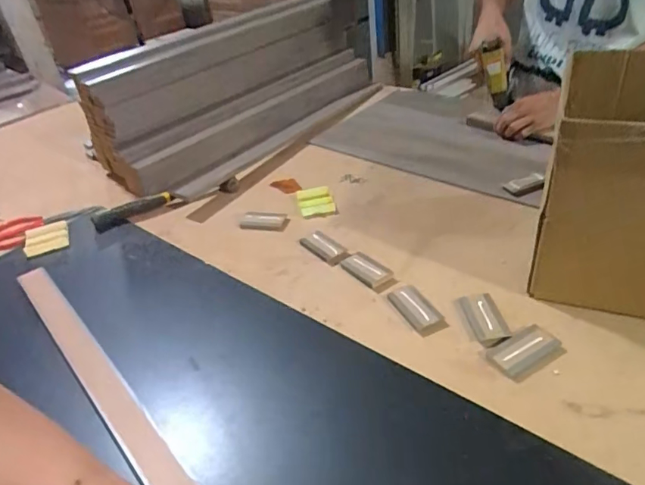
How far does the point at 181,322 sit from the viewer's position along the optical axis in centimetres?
80.1

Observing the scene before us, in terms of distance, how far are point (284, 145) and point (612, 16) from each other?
2.521 ft

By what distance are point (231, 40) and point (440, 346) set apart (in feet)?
2.653

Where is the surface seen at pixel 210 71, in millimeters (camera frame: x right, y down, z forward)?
(-243, -369, 1067)

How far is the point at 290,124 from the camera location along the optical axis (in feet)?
2.799

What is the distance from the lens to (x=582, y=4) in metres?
1.050

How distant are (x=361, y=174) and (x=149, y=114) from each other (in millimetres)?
435

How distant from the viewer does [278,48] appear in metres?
0.993

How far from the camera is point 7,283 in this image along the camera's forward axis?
31.60 inches

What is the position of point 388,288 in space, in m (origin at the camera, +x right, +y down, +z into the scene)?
(0.094, 0.065, 0.698)

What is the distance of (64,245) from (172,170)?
25.0 centimetres

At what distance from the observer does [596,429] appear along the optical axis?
499mm

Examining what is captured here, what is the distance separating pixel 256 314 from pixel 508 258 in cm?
41.5

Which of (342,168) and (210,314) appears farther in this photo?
(342,168)

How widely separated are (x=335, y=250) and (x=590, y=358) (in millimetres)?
392

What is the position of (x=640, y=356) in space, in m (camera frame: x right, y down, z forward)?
(0.361, 0.129, 0.559)

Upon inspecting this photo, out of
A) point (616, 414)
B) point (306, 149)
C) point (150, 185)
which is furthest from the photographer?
point (150, 185)

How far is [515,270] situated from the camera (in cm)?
80.4

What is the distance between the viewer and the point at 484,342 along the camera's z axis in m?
0.592

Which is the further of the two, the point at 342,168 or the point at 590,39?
the point at 590,39

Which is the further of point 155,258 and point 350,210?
point 350,210

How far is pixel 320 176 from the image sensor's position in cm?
91.5

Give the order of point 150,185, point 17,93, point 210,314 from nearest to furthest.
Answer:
point 210,314, point 150,185, point 17,93
